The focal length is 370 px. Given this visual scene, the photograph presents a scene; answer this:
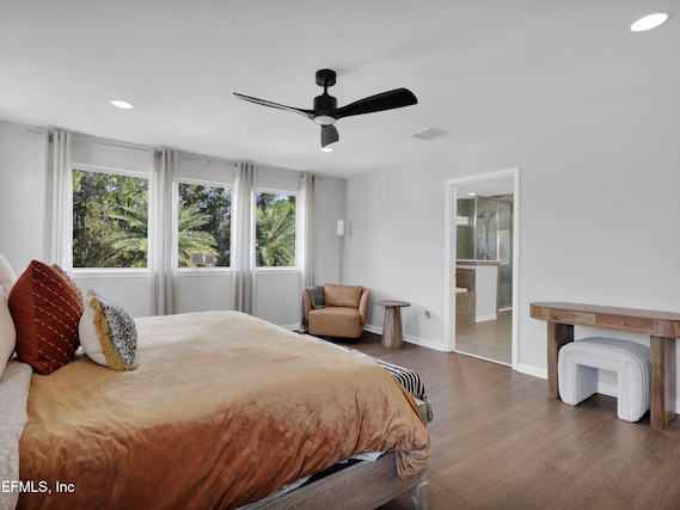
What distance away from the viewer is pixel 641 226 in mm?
3290

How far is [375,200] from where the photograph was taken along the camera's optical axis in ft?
19.6

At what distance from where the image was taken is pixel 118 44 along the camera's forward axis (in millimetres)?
2303

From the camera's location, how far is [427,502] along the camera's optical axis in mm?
1802

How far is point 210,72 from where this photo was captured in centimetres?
268

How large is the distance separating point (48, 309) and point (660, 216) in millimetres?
4234

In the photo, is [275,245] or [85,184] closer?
[85,184]

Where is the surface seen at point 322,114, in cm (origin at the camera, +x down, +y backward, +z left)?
(-99, -262, 13)

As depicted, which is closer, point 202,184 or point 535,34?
point 535,34

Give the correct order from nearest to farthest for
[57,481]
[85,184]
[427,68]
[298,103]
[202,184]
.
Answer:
1. [57,481]
2. [427,68]
3. [298,103]
4. [85,184]
5. [202,184]

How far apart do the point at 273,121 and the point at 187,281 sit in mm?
2481

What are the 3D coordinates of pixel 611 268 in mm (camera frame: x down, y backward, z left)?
(117, -3454, -2421)

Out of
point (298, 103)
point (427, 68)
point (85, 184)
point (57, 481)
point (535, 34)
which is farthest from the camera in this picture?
point (85, 184)

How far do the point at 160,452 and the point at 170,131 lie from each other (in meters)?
3.71

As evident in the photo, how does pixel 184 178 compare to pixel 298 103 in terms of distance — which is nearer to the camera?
pixel 298 103

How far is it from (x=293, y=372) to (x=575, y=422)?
8.04ft

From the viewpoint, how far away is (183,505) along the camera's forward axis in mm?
1128

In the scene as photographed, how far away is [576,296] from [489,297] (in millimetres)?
3999

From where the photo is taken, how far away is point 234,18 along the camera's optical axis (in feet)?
6.78

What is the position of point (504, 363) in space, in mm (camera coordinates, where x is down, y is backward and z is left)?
(1240, -4355, -1875)

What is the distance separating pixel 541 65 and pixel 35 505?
3339mm

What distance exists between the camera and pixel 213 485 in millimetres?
1191

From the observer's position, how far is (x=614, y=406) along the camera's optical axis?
10.5 ft
